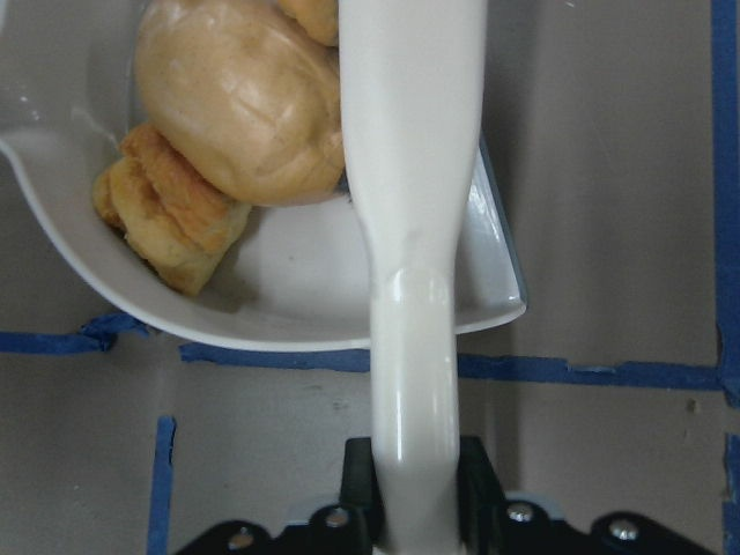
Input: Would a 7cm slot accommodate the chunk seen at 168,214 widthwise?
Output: Yes
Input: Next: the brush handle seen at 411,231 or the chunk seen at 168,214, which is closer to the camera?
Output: The brush handle
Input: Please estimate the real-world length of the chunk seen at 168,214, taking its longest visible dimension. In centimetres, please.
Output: 5.7cm
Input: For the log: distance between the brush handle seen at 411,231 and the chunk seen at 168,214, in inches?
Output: 4.4in
